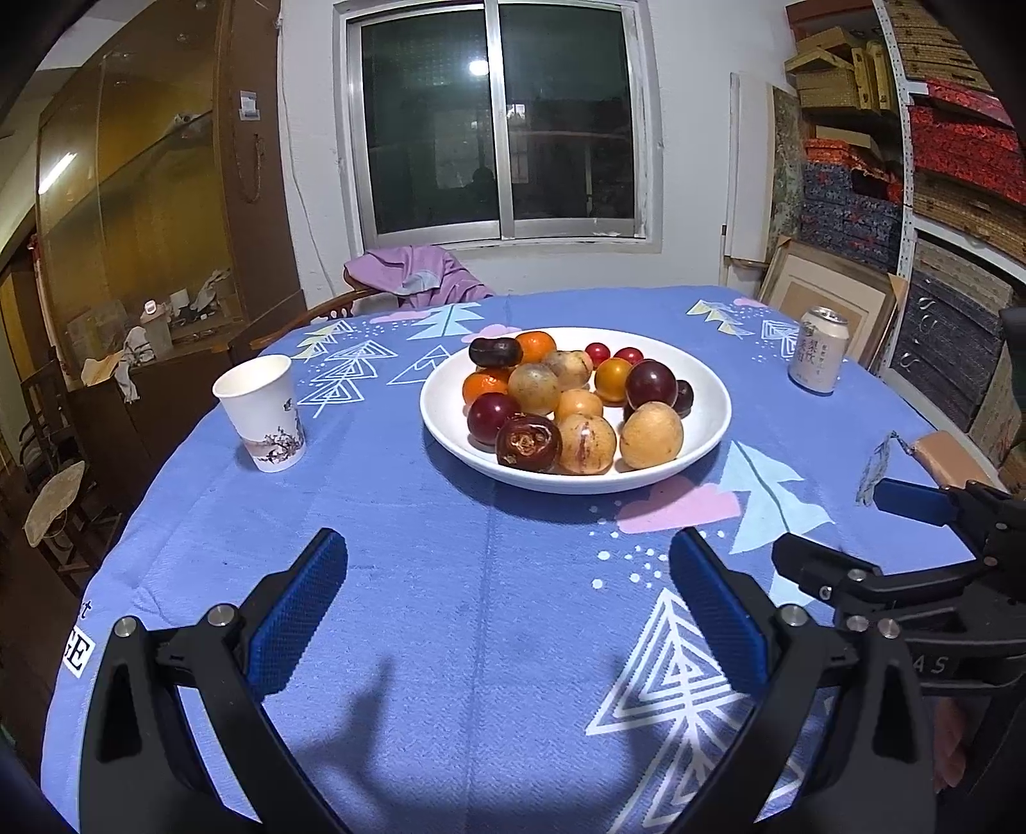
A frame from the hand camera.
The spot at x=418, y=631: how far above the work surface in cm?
It's 0.0 cm up.
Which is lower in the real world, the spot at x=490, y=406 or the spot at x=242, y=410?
It's the spot at x=490, y=406.
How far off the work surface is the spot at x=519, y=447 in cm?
It's 4.1 cm up.
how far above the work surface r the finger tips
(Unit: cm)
I'd estimate 8.9 cm.
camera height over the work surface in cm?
The camera is at 19.1 cm.
